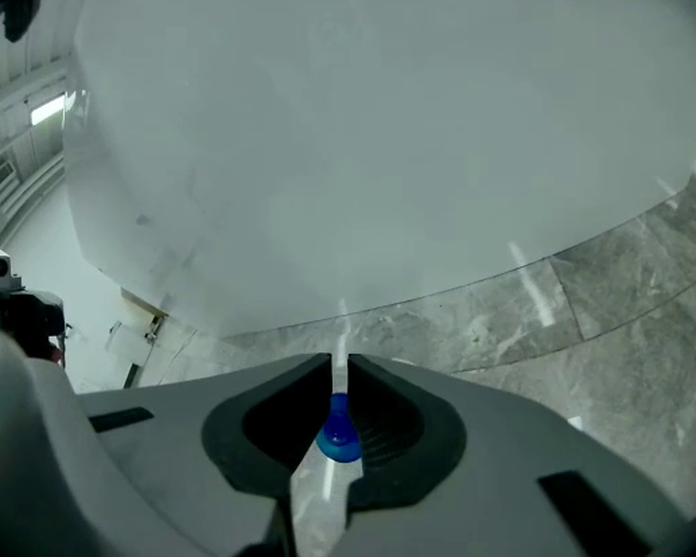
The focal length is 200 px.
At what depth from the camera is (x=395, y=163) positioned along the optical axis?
0.589 ft

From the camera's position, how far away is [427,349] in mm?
305

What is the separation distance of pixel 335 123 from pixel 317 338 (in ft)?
1.339

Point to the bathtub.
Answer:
[380, 94]

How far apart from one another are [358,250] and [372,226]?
46 millimetres

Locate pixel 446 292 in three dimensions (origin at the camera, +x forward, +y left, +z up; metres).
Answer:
(0.328, -0.166, -0.026)

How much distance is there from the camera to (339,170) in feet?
0.633

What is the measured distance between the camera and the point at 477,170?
0.562 ft

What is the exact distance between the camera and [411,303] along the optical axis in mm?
359

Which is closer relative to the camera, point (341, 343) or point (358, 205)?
point (358, 205)

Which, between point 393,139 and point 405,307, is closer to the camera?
point 393,139

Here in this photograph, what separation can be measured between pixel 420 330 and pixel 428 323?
17 mm

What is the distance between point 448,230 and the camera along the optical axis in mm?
233

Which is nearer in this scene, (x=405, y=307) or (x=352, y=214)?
(x=352, y=214)

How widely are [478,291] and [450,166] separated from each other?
0.210 meters

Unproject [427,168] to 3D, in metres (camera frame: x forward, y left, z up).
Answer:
(0.179, -0.081, 0.108)

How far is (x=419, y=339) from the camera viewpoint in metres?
0.320

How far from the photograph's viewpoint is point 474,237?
0.236 m

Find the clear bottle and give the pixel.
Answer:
(338,433)
